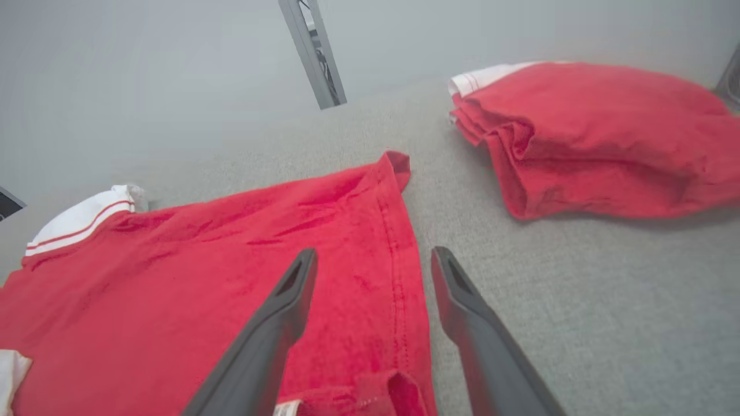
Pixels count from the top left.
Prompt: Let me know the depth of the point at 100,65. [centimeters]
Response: 60.4 cm

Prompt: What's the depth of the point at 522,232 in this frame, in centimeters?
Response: 17.5 cm

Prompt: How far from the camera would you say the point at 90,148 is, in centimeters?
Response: 73.7 cm

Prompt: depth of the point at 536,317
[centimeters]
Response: 14.3 cm

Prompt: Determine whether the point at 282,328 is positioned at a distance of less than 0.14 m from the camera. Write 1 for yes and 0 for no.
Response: 1

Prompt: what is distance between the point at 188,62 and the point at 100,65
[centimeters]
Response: 19.7 cm

